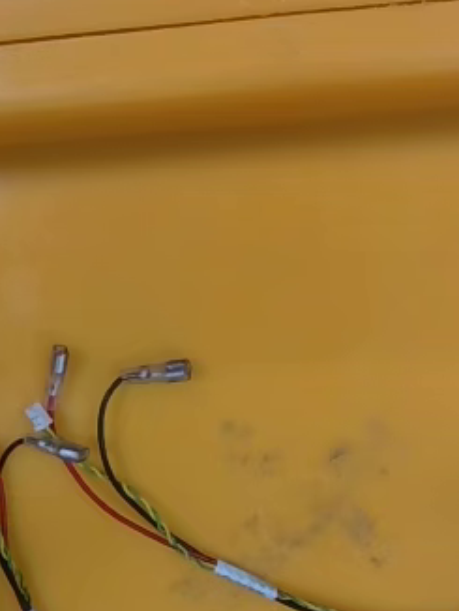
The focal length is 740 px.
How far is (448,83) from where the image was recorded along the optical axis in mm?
167

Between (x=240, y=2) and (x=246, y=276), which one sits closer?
(x=240, y=2)

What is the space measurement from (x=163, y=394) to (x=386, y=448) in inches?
3.03

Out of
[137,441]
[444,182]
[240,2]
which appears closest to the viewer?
[240,2]

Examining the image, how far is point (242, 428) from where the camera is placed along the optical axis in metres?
0.248

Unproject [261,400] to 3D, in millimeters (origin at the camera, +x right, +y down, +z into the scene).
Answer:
(11, 32, 246)

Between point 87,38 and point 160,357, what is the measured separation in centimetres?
11.0

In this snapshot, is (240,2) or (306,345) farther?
(306,345)

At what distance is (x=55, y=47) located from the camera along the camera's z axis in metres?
0.166

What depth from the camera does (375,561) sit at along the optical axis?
25.5cm

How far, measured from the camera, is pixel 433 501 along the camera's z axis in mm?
249

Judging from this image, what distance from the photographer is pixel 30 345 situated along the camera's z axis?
24.7cm

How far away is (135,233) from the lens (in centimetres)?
23.8

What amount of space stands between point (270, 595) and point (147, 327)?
0.345 ft

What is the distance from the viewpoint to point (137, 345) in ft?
0.803

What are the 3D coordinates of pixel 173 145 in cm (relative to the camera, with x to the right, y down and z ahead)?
(-1.7, -5.0, 23.2)

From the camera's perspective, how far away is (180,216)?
0.236 meters

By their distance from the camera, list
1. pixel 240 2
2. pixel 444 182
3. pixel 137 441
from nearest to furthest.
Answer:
pixel 240 2 → pixel 444 182 → pixel 137 441

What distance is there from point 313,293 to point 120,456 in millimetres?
86

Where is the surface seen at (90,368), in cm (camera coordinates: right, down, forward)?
(-4.6, 2.1, 24.7)

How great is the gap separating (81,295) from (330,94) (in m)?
0.110

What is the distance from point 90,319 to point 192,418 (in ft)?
0.154

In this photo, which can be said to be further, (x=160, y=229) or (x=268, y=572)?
(x=268, y=572)
